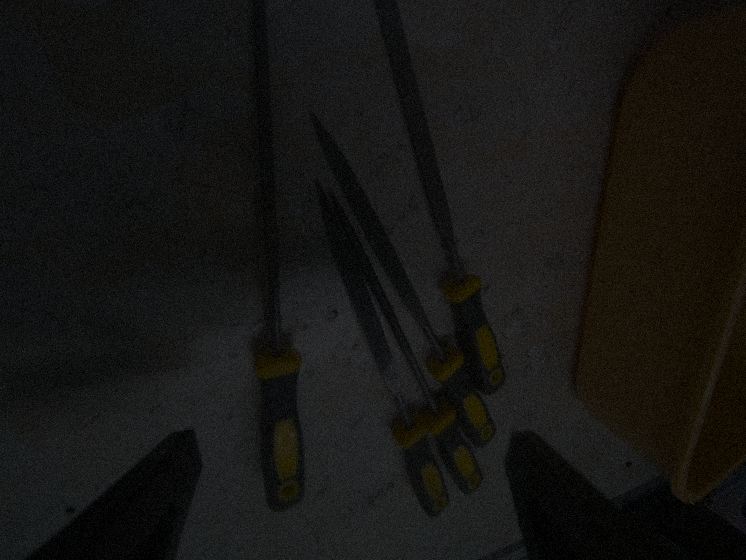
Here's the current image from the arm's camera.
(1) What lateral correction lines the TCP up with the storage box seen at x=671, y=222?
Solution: Right by 5.7 inches
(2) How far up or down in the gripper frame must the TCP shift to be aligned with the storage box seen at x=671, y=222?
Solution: Up by 1.1 inches
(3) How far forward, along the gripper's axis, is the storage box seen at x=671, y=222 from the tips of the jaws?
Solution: 3.4 inches
